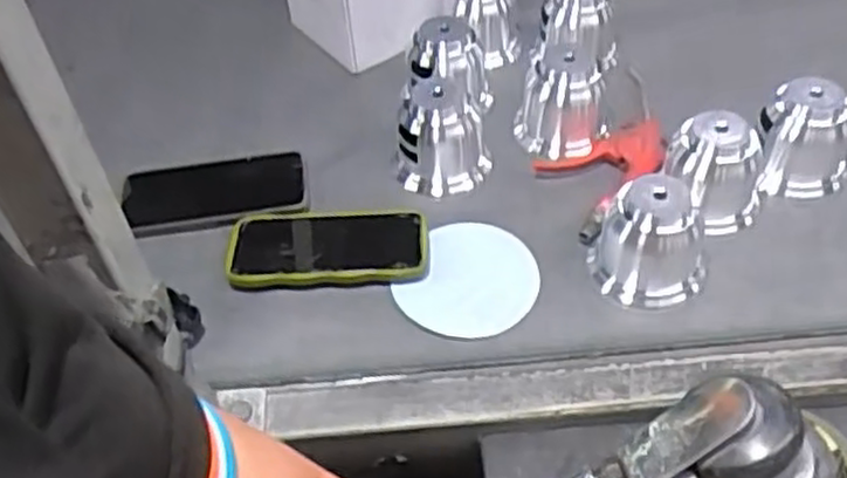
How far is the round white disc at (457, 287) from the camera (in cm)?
68.3
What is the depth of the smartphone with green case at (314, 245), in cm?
70.9
